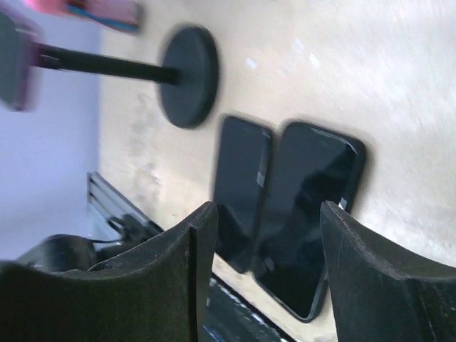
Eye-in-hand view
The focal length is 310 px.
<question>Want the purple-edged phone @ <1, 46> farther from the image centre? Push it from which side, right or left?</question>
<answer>right</answer>
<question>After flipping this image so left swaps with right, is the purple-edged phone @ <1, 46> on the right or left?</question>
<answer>right</answer>
